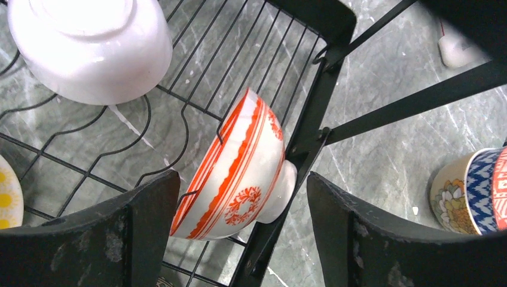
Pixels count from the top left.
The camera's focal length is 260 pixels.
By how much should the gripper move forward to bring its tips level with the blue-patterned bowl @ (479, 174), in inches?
roughly 2.3 inches

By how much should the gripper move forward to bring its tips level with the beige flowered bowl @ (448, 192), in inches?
roughly 2.2 inches

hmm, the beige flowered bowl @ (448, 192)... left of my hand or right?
right

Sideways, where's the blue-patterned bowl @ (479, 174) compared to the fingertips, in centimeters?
right by 23.2 centimeters

